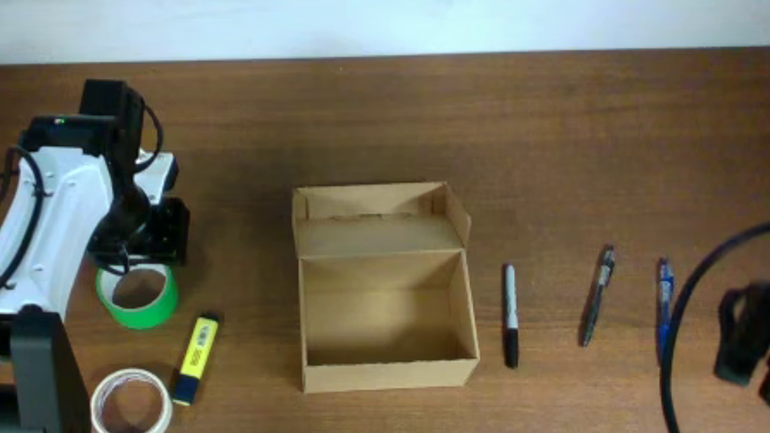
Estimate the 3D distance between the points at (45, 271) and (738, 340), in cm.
44.7
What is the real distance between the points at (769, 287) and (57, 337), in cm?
43.4
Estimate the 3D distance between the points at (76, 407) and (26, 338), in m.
0.073
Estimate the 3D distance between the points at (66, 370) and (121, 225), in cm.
26.2
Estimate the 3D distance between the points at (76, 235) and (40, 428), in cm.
15.4
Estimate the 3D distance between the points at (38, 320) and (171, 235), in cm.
31.6
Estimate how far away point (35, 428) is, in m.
0.518
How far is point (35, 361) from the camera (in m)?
0.499
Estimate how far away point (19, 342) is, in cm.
49.6
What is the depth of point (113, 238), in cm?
78.4
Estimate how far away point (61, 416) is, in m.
0.516
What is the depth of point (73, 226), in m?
0.587
